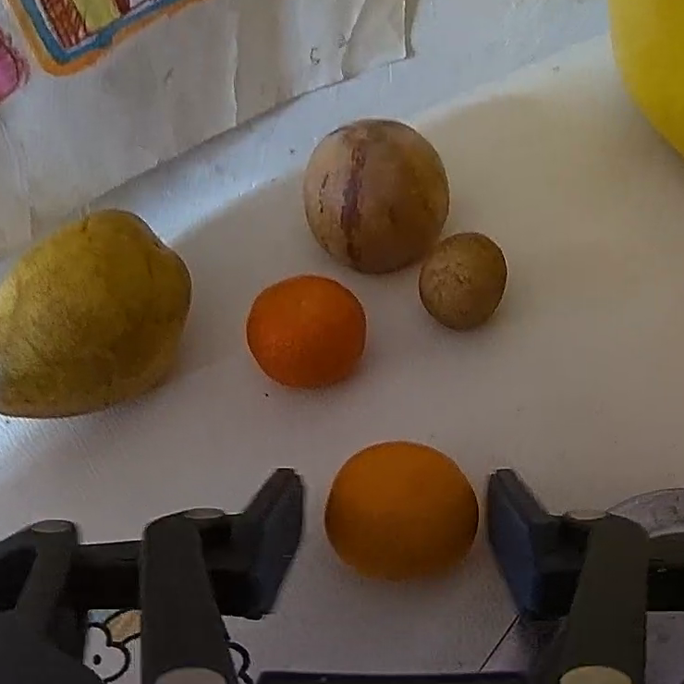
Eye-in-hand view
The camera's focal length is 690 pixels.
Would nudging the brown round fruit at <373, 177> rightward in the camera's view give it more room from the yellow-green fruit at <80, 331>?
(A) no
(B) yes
B
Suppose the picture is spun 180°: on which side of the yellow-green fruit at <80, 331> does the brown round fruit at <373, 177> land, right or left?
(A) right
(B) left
B
